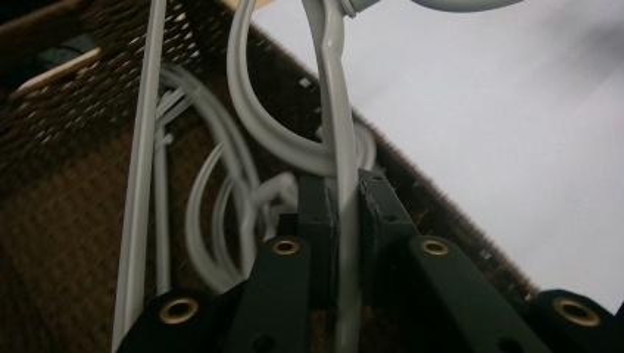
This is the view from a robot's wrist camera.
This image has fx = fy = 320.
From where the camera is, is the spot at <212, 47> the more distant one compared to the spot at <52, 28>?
Yes.
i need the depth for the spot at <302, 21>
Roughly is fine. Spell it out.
Forty-two centimetres.
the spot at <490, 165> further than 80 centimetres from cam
No.
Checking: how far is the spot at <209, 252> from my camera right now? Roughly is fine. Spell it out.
Twenty-eight centimetres.
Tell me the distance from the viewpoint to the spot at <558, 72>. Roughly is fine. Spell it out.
Forty centimetres.
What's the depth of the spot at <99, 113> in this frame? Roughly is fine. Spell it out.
Thirty-two centimetres.
